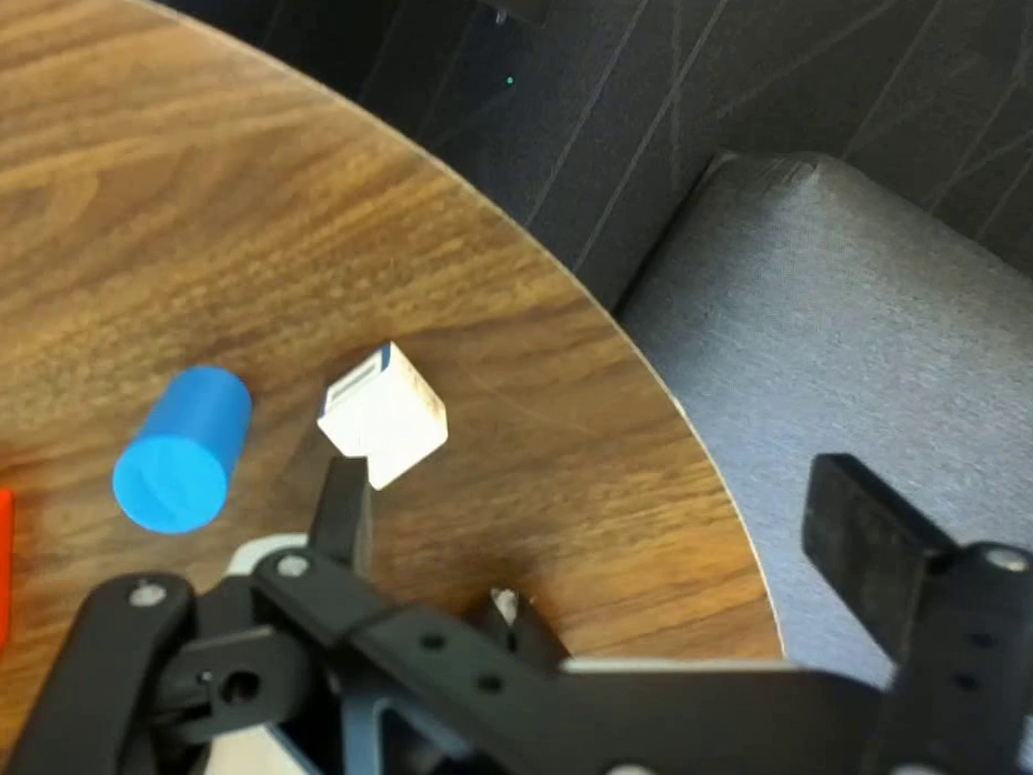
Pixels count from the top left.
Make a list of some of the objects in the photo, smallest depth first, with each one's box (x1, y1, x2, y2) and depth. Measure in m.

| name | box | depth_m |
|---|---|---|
| blue cylinder | [112, 366, 252, 534] | 0.218 |
| small white box | [318, 342, 448, 490] | 0.249 |

